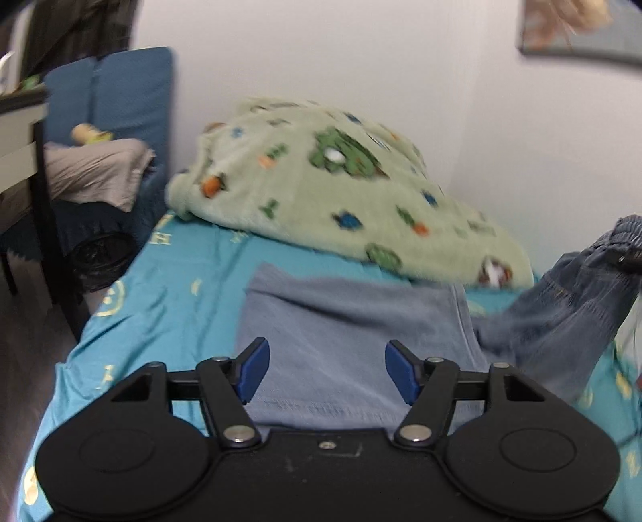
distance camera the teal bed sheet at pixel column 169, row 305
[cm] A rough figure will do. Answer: Approximately 38 cm.
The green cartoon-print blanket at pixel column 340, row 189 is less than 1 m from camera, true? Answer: Yes
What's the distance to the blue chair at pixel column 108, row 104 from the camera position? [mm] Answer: About 752 mm from the camera.
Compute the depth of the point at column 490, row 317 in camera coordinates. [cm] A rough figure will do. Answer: The camera is 40 cm from the point at column 490, row 317.
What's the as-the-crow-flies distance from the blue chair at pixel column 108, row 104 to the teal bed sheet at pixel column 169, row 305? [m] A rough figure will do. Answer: Estimated: 0.98 m.
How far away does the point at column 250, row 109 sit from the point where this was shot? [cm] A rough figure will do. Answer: I'd say 86 cm.
